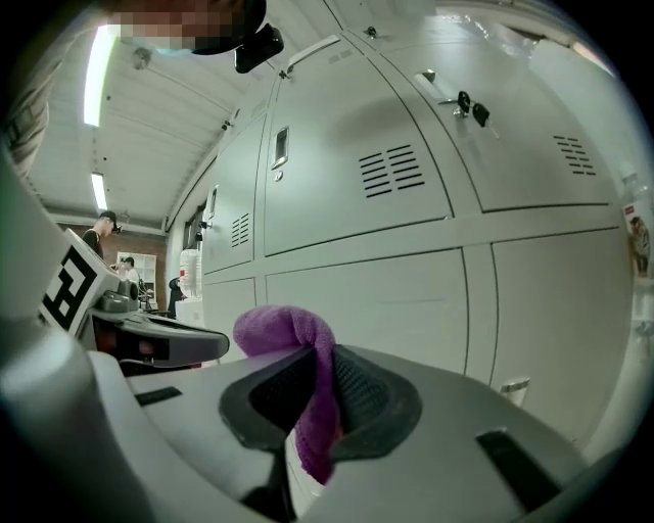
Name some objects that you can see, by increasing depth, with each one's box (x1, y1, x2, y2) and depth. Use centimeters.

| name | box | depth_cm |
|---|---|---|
| gray metal locker | [266, 249, 468, 373] | 13.2 |
| gray metal locker | [265, 41, 451, 255] | 17.6 |
| gray metal locker | [202, 278, 255, 363] | 30.5 |
| gray metal locker | [202, 115, 265, 274] | 30.6 |
| plastic bottle | [180, 249, 200, 298] | 109.9 |

